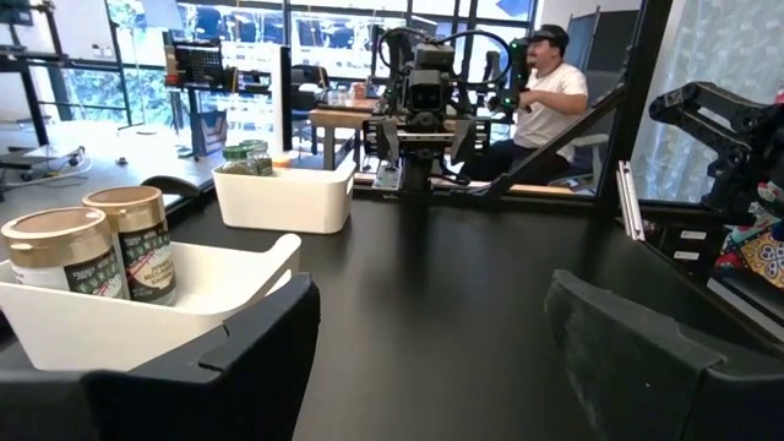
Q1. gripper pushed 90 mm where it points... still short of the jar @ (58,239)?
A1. yes

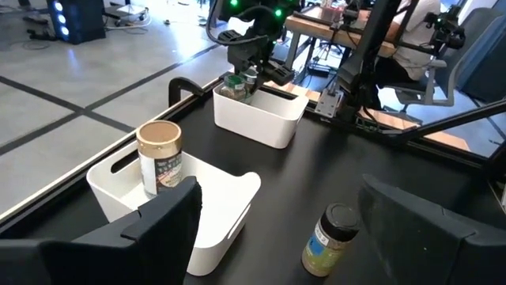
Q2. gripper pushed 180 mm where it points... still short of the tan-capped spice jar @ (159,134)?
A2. yes

